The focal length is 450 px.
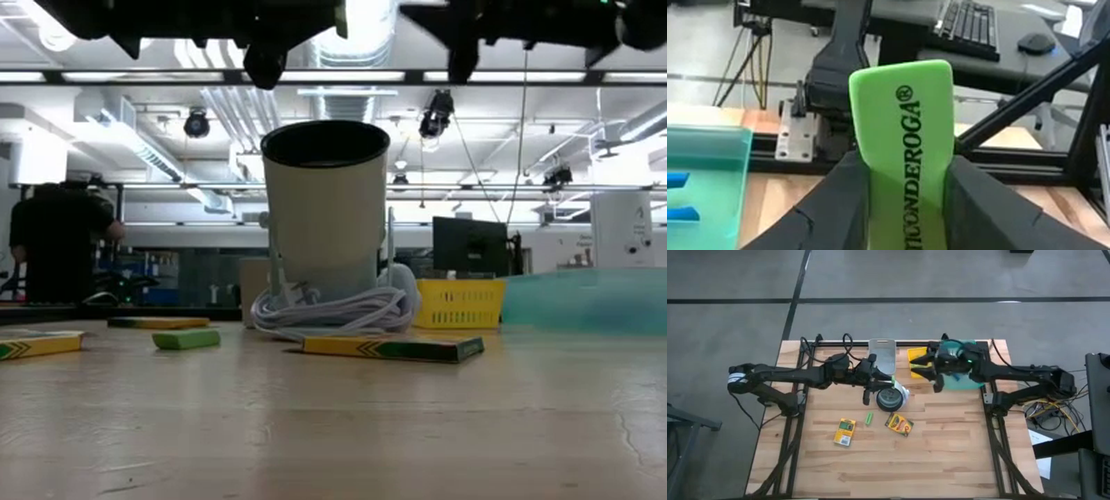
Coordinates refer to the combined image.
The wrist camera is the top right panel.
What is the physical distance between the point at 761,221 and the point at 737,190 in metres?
0.059

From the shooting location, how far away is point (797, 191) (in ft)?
2.019

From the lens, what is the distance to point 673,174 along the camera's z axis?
55.2 centimetres

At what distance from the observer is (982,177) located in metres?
0.093

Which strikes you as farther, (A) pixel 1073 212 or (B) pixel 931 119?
(A) pixel 1073 212

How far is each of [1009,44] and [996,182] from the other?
1.050 m

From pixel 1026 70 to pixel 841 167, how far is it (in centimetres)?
92.6

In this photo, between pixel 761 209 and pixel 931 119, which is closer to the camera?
pixel 931 119

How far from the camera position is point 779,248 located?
63 mm

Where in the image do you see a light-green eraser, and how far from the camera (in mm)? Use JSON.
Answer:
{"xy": [903, 166], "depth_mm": 102}

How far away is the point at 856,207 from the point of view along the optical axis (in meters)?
0.078

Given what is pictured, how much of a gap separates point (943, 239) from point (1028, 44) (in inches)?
40.53

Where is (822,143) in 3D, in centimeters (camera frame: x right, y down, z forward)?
(-9.1, 2.4, 60.5)

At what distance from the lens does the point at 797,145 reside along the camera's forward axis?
24.35 inches

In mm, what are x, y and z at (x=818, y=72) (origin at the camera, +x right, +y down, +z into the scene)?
(-90, -67, 560)

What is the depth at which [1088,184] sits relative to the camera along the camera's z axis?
0.713m

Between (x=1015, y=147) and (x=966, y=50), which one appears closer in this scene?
(x=1015, y=147)

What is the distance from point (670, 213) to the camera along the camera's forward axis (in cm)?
49.1
